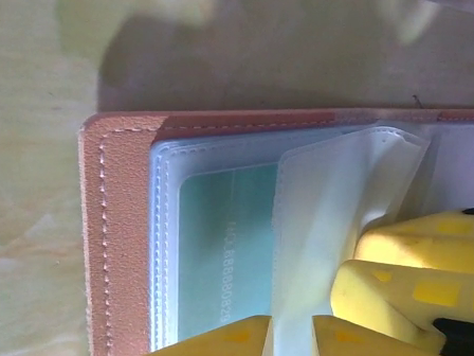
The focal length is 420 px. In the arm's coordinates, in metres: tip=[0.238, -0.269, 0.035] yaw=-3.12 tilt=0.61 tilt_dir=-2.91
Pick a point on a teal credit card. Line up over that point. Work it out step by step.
Teal credit card: at (226, 244)
Spot straight below the gripper: (256, 274)
Error right in the picture ~ -0.008 m
Error up in the picture ~ 0.012 m
Picture right, in the arm's axes = (cos(yaw), sin(yaw)) = (cos(-3.12), sin(-3.12)) = (-1.000, -0.022)
Picture up, in the arm's axes = (-sin(yaw), cos(yaw)) = (0.022, -1.000)
Move = error right * picture right + error up * picture up = -0.008 * (-1.000, -0.022) + 0.012 * (0.022, -1.000) = (0.008, -0.012) m
Goal = tip + move = (0.238, -0.269) + (0.008, -0.012) = (0.246, -0.281) m
Length of the move = sqrt(0.008**2 + (-0.012)**2) = 0.014 m
Already lined up (within 0.02 m)? 0.014 < 0.02, so yes
